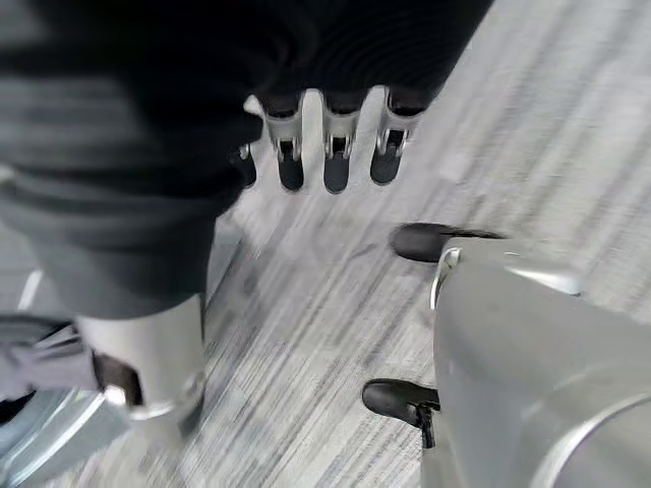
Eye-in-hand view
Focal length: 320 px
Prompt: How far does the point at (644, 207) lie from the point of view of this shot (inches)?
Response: 18.2 inches

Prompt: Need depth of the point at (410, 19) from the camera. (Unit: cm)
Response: 6.5 centimeters

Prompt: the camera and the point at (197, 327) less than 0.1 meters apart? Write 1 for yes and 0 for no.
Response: 1

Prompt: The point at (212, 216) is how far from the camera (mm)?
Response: 66 millimeters

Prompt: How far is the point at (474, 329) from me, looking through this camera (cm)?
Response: 15.9 centimeters

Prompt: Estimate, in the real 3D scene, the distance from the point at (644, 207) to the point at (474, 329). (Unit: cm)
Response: 51.9 centimeters

